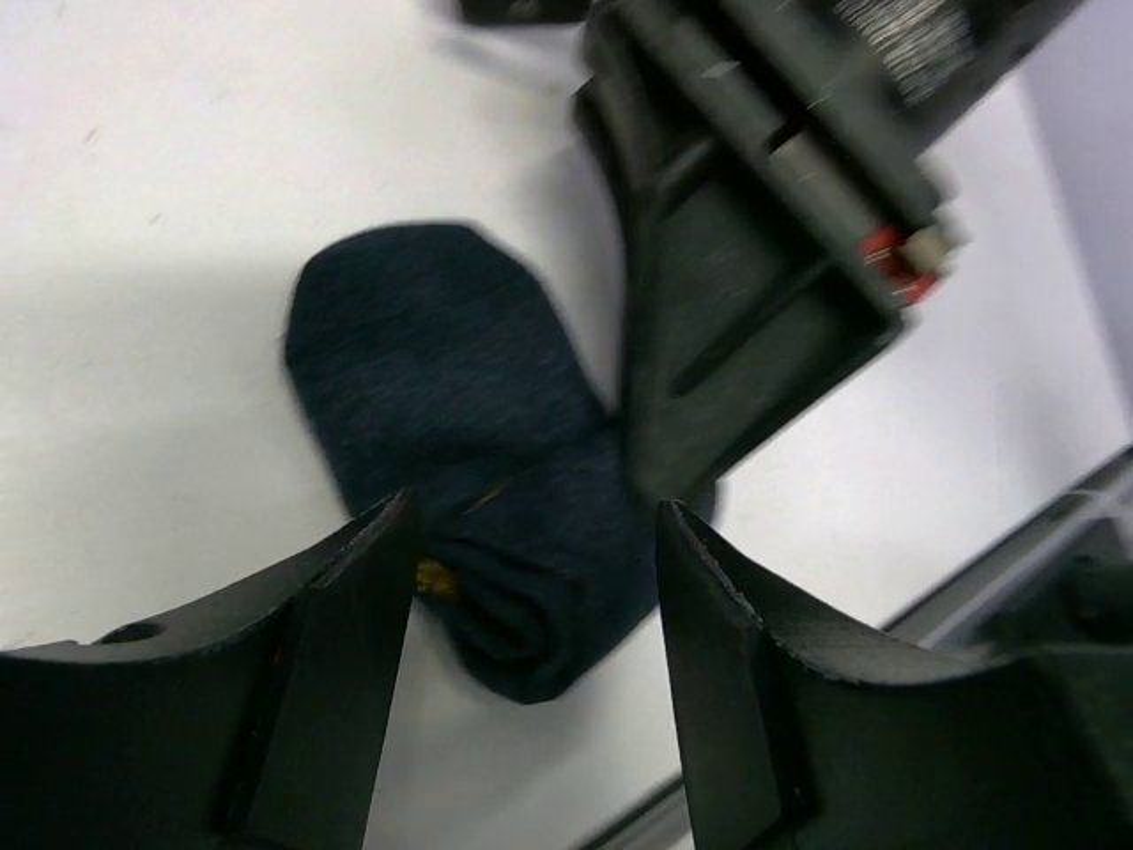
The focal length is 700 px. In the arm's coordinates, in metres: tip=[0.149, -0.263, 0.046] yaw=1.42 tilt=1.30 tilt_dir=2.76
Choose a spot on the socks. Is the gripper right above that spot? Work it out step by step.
Socks: pixel (478, 479)
Where the gripper would land: (511, 518)
Gap right in the image ≈ -0.003 m
Gap up in the image ≈ 0.010 m
Image right, in the arm's axes = (cos(yaw), sin(yaw)) = (cos(1.42), sin(1.42)) = (0.150, 0.989)
Image up, in the arm's axes = (-sin(yaw), cos(yaw)) = (-0.989, 0.150)
Move = gap right × image right + gap up × image up = -0.003 × (0.150, 0.989) + 0.010 × (-0.989, 0.150) = (-0.010, -0.001) m
Goal = tip + move = (0.149, -0.263) + (-0.010, -0.001) = (0.139, -0.264) m
Length of the move = √((-0.010)² + (-0.001)²) = 0.010 m
Lined up (within 0.02 m)? 0.010 < 0.02, so yes
